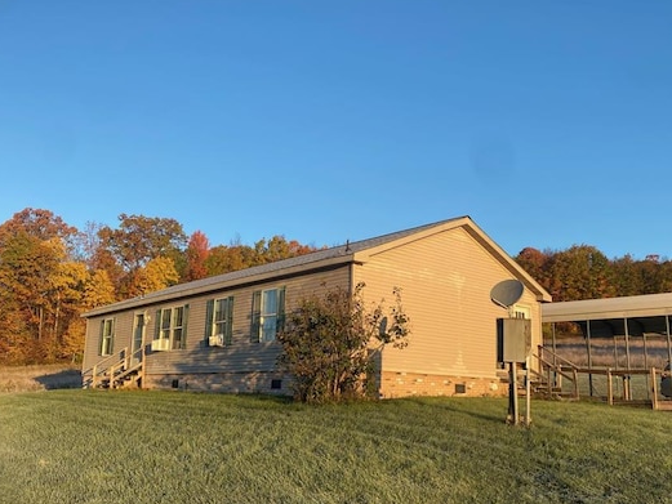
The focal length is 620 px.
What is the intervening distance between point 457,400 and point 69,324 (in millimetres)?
40478

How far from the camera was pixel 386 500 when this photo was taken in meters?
5.94

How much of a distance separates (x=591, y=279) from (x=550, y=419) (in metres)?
36.0

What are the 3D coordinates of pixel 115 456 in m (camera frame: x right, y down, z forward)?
(-2.93, 2.73, 8.25)

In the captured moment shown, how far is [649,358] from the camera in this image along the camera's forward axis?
29299 millimetres

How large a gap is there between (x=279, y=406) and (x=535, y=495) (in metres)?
7.16

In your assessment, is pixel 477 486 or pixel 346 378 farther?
pixel 346 378

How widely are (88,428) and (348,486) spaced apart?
244 inches

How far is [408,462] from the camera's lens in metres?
7.19

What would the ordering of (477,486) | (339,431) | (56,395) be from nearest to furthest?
(477,486) < (339,431) < (56,395)

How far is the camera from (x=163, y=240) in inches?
2124

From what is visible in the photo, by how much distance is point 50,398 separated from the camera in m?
17.3

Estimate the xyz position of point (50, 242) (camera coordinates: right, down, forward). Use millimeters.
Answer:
(-20962, -636, 46173)

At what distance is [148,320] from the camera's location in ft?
76.8

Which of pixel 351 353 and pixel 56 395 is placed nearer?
pixel 351 353

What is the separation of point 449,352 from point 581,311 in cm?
530

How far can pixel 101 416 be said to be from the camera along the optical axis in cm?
1218

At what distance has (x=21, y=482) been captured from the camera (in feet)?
23.8

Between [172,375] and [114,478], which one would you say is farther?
[172,375]

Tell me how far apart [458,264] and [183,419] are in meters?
9.33

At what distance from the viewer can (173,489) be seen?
21.7 ft

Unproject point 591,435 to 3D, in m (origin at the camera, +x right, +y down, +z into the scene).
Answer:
(3.64, 2.61, 8.75)

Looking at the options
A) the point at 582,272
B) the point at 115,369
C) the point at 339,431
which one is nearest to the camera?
the point at 339,431
